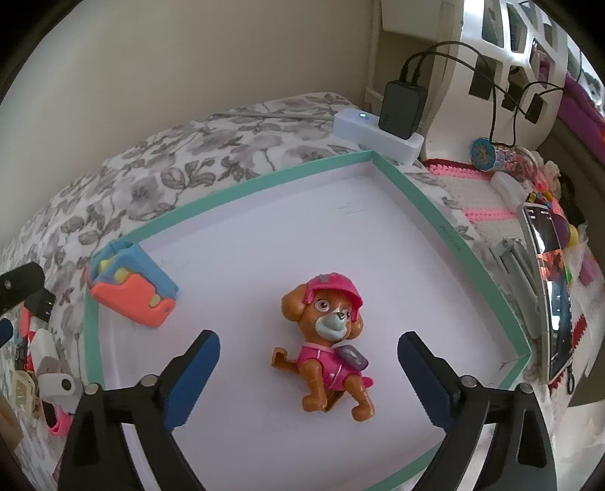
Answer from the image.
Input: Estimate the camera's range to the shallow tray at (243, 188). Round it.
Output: Around 0.17 m.
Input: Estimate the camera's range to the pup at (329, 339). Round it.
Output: Around 0.11 m.
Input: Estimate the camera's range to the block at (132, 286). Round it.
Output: Around 0.11 m.
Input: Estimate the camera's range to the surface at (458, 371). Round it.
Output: Around 0.12 m.
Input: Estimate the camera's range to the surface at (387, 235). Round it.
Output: Around 0.18 m.
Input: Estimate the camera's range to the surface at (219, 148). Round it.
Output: Around 0.25 m.
